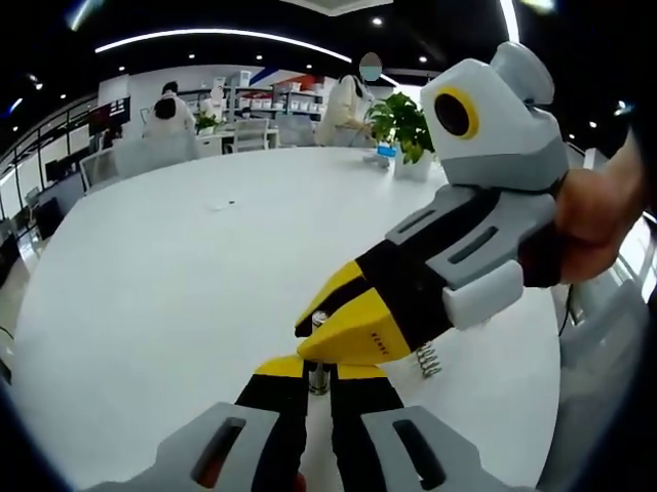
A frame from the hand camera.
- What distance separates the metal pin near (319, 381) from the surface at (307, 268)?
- 141 mm
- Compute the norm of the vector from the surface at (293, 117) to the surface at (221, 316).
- 2996 mm
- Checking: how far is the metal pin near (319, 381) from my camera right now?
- 112 mm
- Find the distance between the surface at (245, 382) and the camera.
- 126 mm
